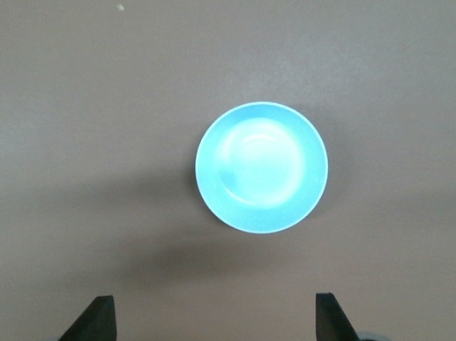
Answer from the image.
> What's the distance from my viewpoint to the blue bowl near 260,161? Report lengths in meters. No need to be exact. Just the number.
0.35
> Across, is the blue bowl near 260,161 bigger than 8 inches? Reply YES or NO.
NO
